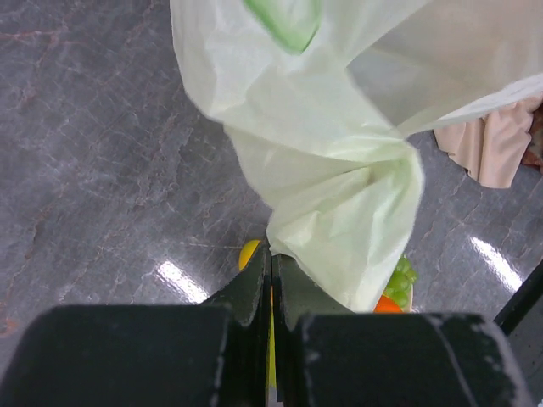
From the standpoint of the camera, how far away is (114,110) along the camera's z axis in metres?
0.331

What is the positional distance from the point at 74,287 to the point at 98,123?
0.544 feet

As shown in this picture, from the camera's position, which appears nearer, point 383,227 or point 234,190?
point 383,227

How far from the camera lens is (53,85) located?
317 mm

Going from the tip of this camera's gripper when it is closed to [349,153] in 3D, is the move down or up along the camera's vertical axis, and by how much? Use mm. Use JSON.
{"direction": "up", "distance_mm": 40}

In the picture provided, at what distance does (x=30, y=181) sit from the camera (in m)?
0.317

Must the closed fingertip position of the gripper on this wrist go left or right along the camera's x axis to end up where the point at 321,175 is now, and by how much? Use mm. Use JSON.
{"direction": "right", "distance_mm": 21}

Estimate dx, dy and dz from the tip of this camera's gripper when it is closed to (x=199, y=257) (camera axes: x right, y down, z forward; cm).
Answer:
(-8.1, 3.8, 20.9)

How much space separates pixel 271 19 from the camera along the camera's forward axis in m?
0.138

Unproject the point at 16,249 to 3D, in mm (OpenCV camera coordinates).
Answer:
(-251, 44, 317)

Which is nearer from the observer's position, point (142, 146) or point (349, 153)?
point (349, 153)

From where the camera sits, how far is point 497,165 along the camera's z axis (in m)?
0.434

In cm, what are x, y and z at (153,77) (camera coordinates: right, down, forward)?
(-12.6, -13.0, 33.8)

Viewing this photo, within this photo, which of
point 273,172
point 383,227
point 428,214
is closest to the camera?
point 383,227

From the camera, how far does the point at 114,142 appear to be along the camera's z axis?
0.332 m

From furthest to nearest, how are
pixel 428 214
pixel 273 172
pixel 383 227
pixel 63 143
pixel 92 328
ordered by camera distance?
1. pixel 428 214
2. pixel 63 143
3. pixel 273 172
4. pixel 383 227
5. pixel 92 328

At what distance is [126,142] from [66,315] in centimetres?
33.7

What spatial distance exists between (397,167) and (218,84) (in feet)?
0.269

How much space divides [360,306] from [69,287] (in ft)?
1.056

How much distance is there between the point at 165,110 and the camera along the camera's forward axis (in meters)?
0.342

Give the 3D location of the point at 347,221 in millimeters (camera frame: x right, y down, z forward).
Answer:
(27, 7, 125)

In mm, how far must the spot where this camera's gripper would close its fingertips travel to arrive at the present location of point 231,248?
223

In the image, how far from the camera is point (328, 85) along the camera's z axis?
5.45 inches

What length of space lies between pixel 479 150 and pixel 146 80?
41.2cm

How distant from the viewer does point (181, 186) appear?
1.148 feet

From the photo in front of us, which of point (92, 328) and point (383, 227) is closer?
point (92, 328)

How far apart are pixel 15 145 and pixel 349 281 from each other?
34.6cm
